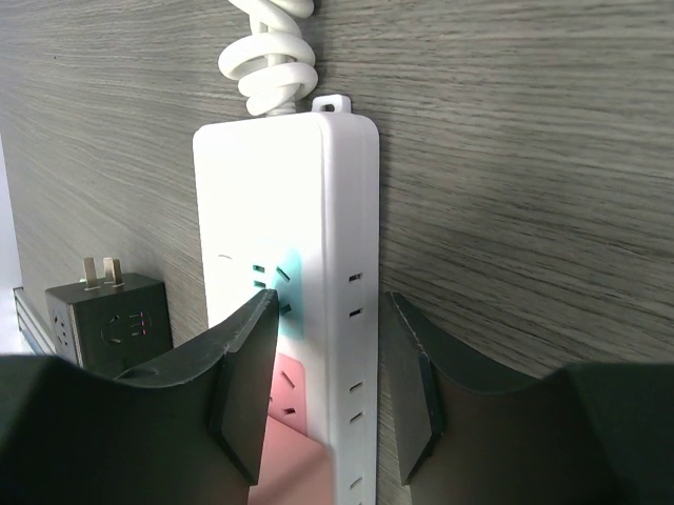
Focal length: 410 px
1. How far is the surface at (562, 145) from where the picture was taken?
About 0.107 metres.
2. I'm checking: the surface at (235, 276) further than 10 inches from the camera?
No
